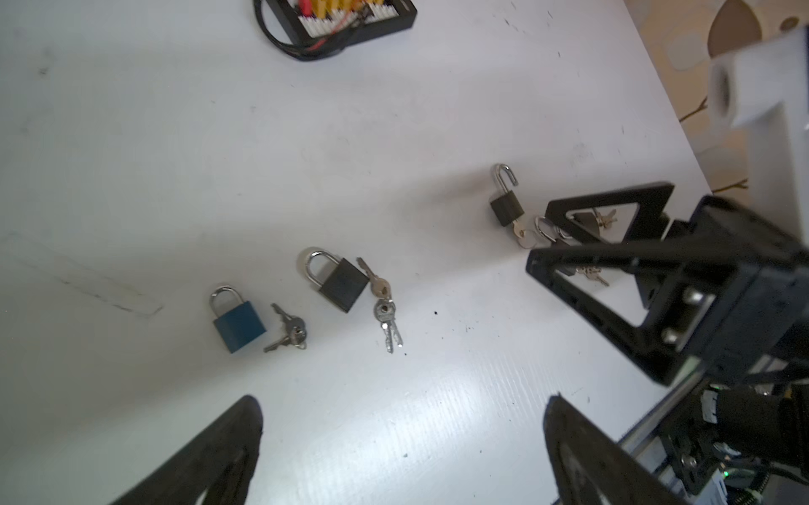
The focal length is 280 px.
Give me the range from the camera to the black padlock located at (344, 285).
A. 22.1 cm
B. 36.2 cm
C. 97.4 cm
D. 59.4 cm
A. 22.1 cm
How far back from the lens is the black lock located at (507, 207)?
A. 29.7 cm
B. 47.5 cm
A. 29.7 cm
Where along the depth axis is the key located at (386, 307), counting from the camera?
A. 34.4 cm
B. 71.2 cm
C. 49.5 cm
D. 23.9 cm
D. 23.9 cm
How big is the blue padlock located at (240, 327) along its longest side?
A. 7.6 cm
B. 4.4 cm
B. 4.4 cm
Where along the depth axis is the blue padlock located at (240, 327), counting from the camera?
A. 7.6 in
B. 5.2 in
A. 7.6 in
